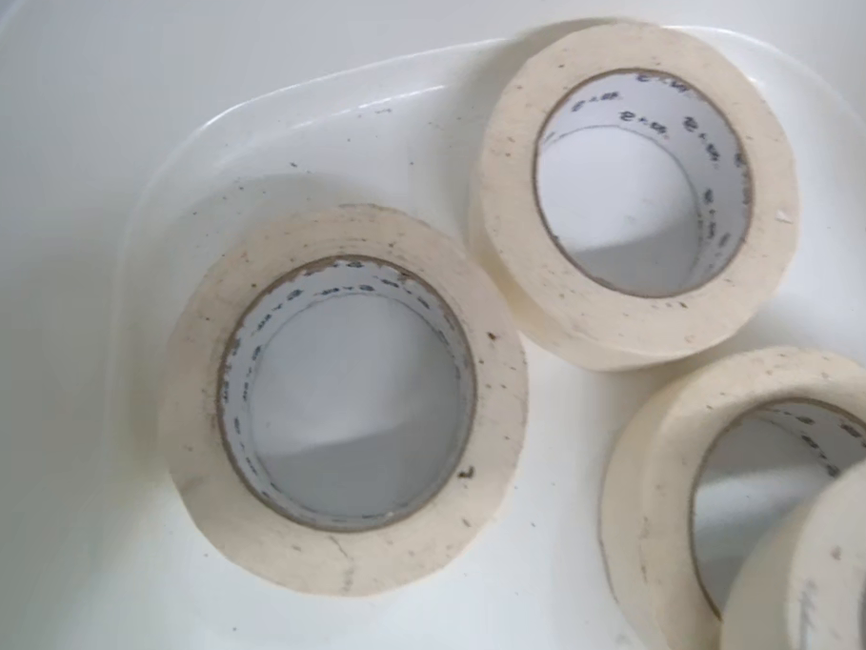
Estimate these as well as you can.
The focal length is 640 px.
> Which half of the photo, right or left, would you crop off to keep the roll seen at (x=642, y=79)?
left
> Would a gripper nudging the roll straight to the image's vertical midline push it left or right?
left
